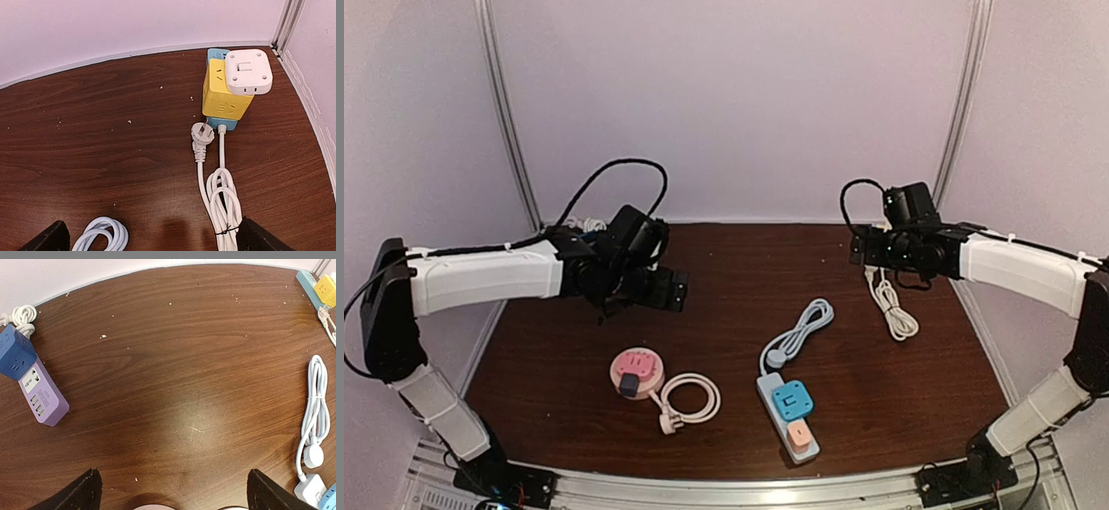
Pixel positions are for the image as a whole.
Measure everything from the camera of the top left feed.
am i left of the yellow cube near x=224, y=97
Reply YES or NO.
YES.
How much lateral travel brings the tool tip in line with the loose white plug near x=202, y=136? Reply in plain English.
Should be 0.069 m right.
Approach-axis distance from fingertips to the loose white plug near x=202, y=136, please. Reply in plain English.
The loose white plug near x=202, y=136 is 0.181 m ahead.
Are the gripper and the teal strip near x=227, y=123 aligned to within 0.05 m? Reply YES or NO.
NO.
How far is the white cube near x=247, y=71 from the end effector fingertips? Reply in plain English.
Distance is 0.212 m.
